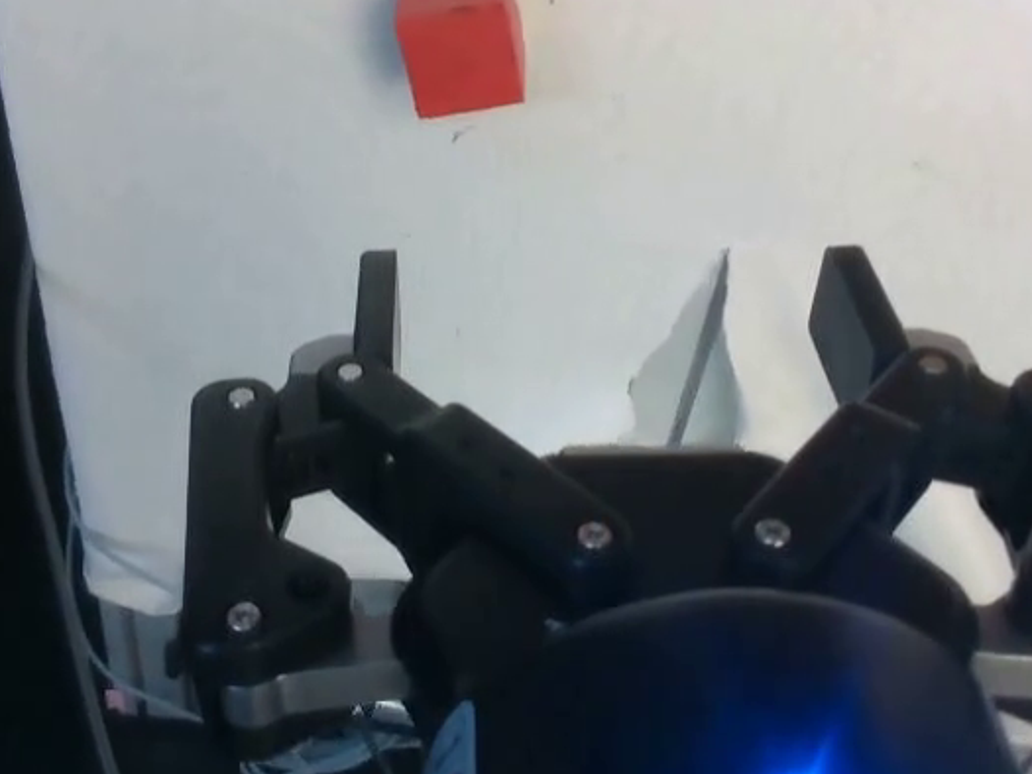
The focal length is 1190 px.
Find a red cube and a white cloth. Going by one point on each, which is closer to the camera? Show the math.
Red cube: pixel (460, 34), depth ≈ 51.0 cm
White cloth: pixel (854, 126), depth ≈ 58.7 cm
Compare the depths: 51.0 < 58.7
Closer to the camera: red cube
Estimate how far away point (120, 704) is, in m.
0.99
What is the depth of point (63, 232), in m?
0.66
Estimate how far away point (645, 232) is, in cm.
63.5
